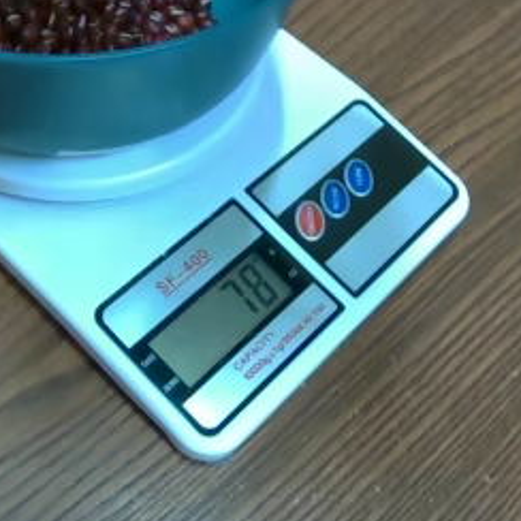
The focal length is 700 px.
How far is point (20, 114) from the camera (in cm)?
18.8
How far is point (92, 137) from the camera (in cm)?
20.7
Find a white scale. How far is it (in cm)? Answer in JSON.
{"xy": [210, 244], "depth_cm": 23.9}
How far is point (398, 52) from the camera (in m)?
0.319
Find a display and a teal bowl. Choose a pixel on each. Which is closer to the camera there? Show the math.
Display: pixel (248, 293), depth ≈ 23.5 cm
Teal bowl: pixel (35, 103), depth ≈ 18.2 cm
Depths: 18.2 < 23.5
Closer: teal bowl
